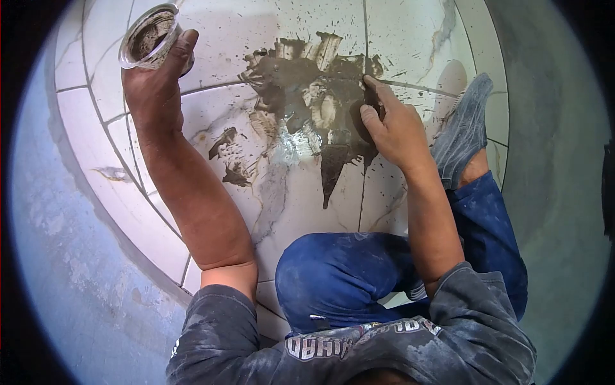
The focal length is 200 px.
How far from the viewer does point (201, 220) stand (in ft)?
0.690

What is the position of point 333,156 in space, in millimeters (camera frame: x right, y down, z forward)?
(30, -56, 322)

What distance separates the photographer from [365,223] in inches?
16.19

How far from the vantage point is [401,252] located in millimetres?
426

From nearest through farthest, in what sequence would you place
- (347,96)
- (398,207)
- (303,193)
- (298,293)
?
(298,293)
(347,96)
(303,193)
(398,207)

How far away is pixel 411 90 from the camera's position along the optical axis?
30.1 cm

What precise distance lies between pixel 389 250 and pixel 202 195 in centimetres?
37.2

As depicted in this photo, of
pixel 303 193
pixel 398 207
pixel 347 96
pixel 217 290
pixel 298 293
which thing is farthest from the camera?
pixel 398 207

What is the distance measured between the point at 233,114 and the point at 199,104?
5.6 centimetres

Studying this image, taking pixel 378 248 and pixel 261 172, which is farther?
pixel 378 248

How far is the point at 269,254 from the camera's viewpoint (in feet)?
1.241

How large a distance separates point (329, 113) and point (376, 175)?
0.151 meters

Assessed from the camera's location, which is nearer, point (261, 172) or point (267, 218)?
point (261, 172)

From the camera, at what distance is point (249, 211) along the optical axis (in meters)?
0.325

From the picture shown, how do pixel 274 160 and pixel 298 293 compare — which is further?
pixel 274 160

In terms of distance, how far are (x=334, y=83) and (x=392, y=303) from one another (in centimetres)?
82.3

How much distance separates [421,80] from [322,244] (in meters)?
0.348

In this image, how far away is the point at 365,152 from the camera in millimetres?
335

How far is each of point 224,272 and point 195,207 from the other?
0.104 metres

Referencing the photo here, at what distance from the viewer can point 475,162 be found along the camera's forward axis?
0.914ft

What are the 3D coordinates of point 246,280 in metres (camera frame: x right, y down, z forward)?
(-0.100, 0.131, 0.255)

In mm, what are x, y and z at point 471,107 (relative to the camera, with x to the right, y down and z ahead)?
(286, -152, 252)

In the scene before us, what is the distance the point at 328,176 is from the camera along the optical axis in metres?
0.335
